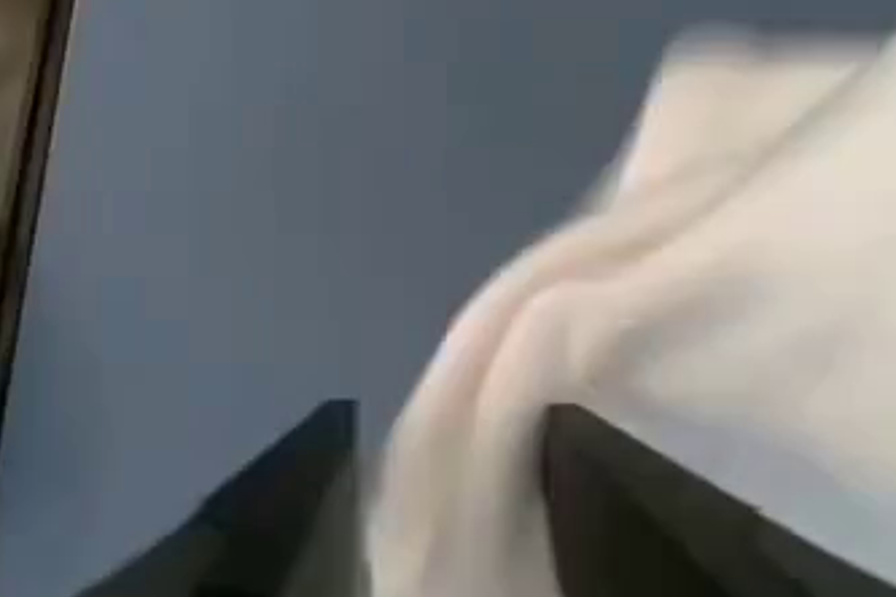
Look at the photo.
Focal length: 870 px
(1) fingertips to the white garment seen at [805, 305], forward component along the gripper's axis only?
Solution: 1.7cm
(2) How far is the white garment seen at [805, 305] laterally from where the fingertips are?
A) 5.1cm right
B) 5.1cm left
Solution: A
